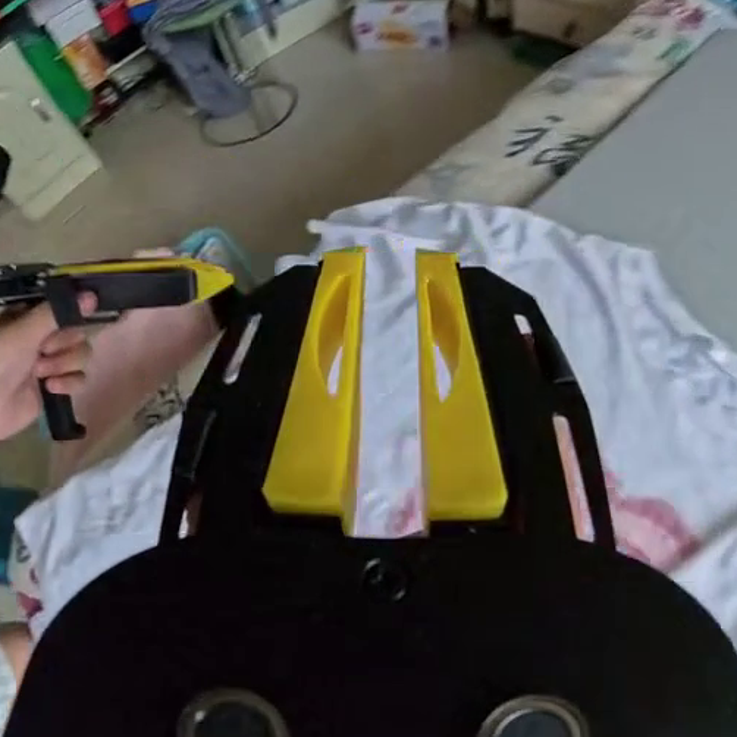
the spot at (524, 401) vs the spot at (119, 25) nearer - the spot at (524, 401)
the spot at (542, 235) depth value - 41.1 centimeters
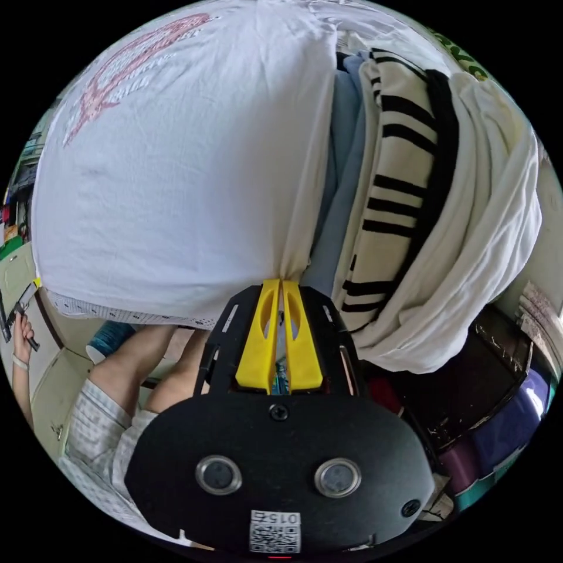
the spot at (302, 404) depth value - 4.7 centimeters
